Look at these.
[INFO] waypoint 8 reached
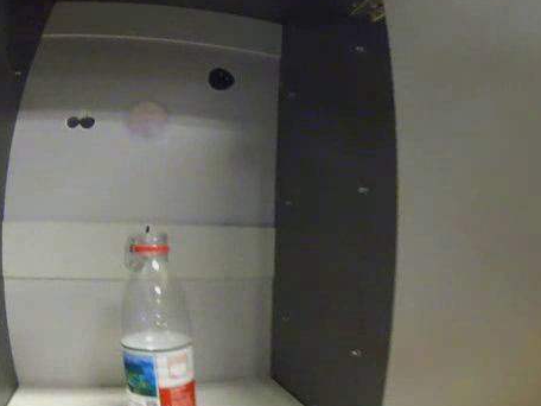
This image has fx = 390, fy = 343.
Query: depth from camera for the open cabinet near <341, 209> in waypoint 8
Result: 36.4cm
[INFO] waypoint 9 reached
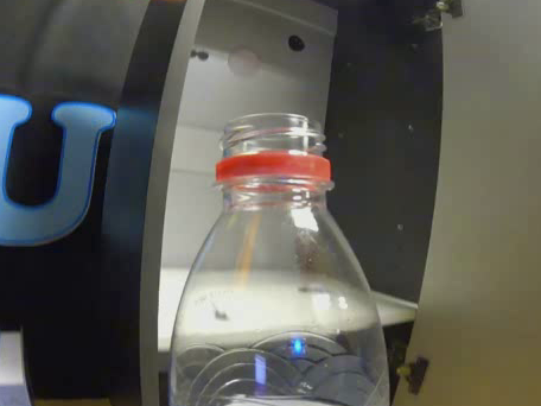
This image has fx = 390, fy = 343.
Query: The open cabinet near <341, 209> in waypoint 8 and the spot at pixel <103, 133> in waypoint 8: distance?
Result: 31.9cm
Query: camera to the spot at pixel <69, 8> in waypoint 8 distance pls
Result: 44.6cm
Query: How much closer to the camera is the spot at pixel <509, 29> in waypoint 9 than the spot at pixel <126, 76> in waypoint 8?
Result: 10.5cm
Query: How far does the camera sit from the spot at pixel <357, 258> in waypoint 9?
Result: 60.1cm
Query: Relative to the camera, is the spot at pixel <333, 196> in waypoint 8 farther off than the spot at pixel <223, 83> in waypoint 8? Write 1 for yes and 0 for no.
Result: 0
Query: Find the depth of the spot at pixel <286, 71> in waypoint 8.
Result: 54.0cm
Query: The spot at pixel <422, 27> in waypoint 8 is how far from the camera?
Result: 24.5cm
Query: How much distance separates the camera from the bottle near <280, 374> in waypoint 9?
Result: 8.3cm
